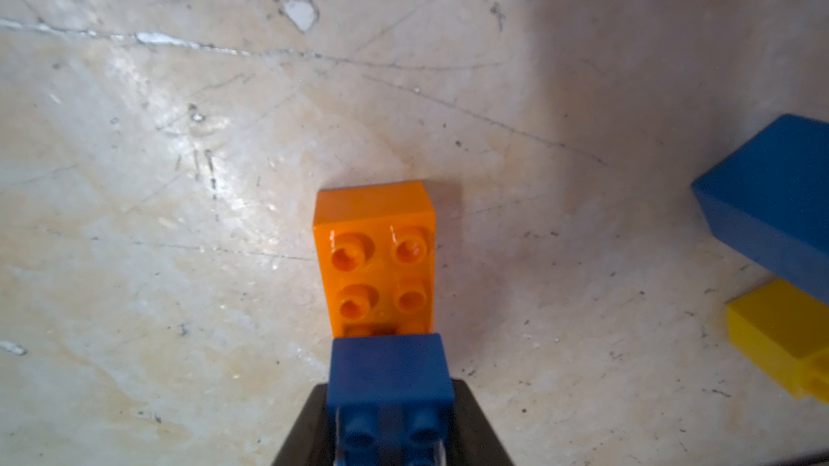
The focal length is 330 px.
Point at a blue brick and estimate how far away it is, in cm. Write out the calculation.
Position in the image: (391, 391)
Edge pixels: (328, 411), (453, 404)
Apparent size = √((453 - 328)² + (411 - 404)²) = 125 px
True size ≈ 3.0 cm
Depth = focal length × true size / apparent size = 330 × 3.0 / 125 = 7.9 cm
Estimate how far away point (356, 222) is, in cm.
8.3
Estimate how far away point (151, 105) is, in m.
0.08
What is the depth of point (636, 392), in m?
0.17
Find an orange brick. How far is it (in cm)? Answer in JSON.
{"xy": [375, 223], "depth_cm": 8.3}
